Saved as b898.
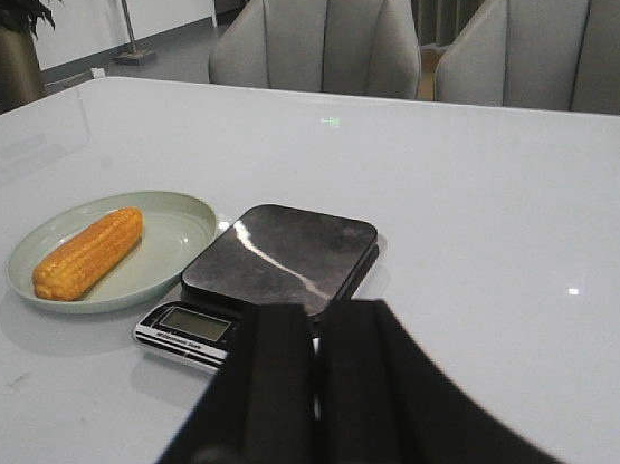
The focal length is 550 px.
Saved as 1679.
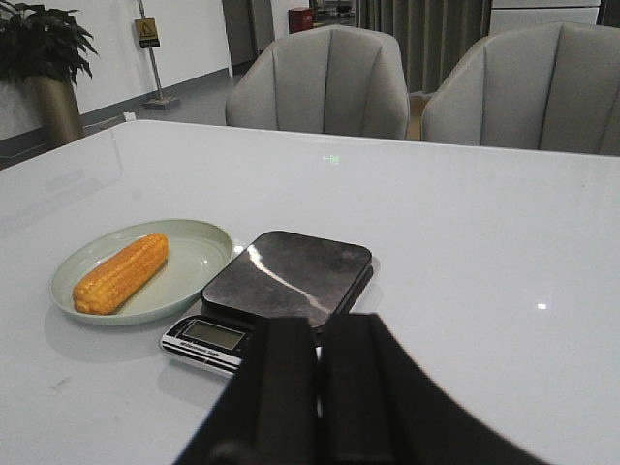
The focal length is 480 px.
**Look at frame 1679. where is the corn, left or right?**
left

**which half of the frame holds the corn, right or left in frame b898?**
left

